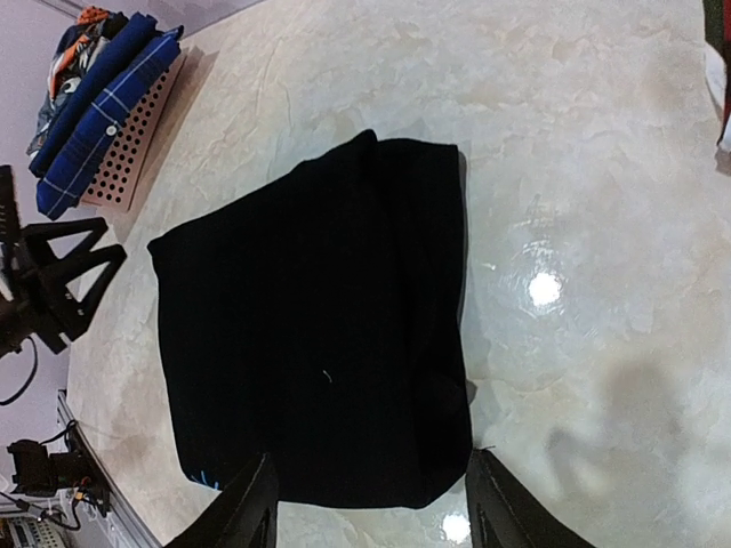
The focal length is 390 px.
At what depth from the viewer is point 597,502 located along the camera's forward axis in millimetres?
159

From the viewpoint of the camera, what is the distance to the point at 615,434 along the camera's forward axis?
164 millimetres

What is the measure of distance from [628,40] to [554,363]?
0.699 feet

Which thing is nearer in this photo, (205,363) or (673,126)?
(673,126)

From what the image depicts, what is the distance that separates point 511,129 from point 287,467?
25.3 centimetres

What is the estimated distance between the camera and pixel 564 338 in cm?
18.8

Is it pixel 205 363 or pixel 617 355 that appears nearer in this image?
pixel 617 355

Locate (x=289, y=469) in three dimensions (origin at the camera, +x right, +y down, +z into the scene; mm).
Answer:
(-49, 123, 219)

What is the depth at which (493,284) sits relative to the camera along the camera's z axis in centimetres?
21.5

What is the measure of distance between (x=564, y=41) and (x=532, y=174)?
104 mm

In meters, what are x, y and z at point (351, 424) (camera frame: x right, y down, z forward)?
(-0.009, 0.081, 0.198)

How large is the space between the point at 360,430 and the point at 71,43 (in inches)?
23.85

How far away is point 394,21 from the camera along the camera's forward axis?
0.288m

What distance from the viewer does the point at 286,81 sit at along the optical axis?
1.143 ft

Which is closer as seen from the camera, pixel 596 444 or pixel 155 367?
pixel 596 444

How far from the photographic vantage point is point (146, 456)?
1.259 ft

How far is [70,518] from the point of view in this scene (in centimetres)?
55.0

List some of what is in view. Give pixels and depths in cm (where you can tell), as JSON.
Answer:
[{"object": "blue plaid shirt", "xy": [105, 105], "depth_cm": 35.8}, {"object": "garment", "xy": [320, 331]}]
